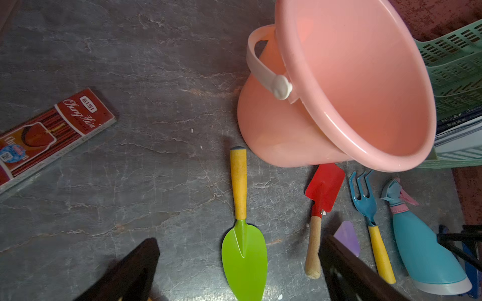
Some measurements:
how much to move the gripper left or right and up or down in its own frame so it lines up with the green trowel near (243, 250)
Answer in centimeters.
right 0.7 cm, down 15.4 cm
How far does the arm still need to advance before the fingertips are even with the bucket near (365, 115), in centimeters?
16.4 cm
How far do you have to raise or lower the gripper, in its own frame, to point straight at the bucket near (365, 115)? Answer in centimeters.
up 2.2 cm
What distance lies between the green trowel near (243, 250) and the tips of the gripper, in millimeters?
185 mm
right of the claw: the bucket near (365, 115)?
yes
